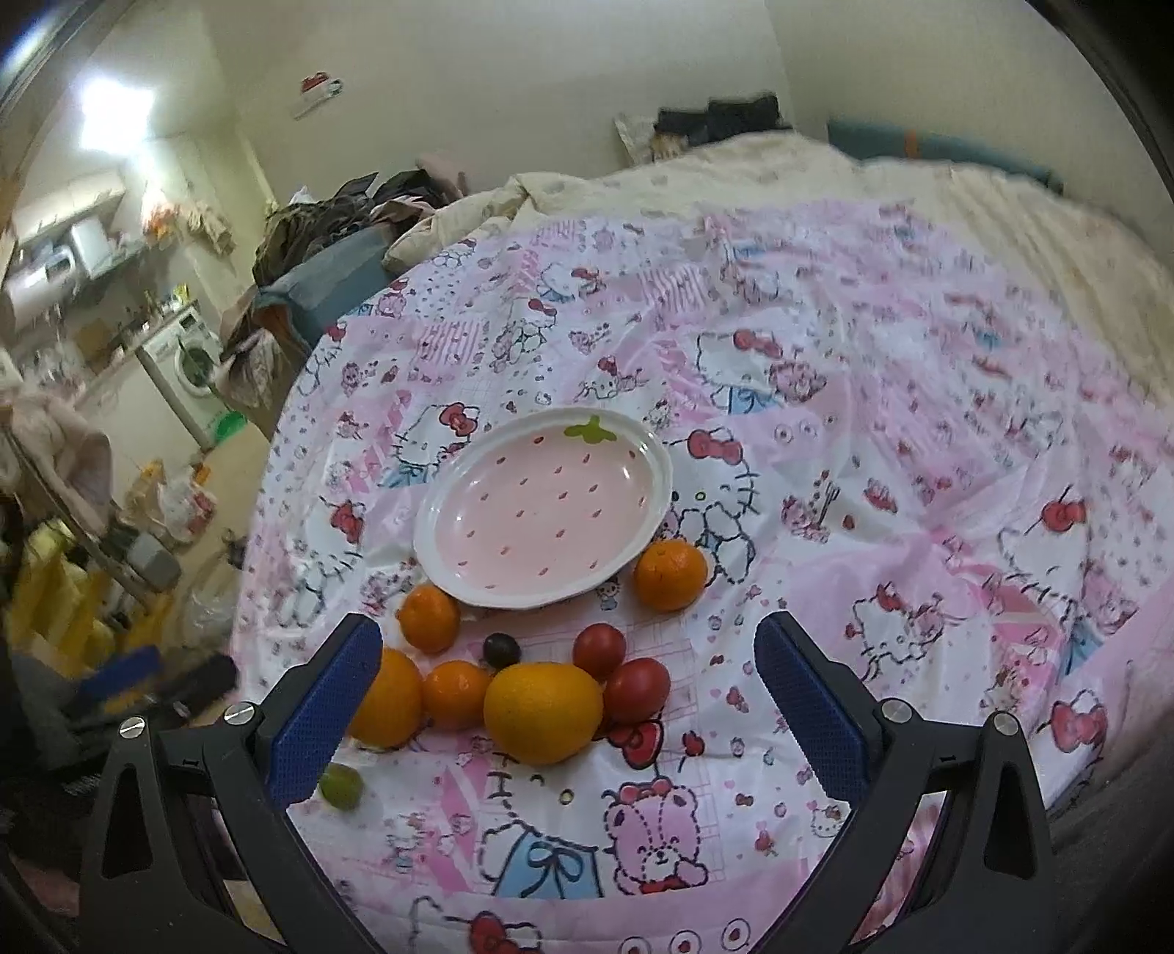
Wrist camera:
If you scatter-plot the objects' pixel coordinates on matplotlib's default y-up axes without inverting them, which of the green fruit near (340, 783) or the orange near (670, 577) is plotted lower? Answer: the orange
Seen by the camera, which item is not farther left, the green fruit near (340, 783) or the red tomato near (637, 687)? Answer: the red tomato
From the camera's view, to catch the green fruit near (340, 783) before it topples sideways into the orange near (670, 577), put the support on its right or left side? Answer: right
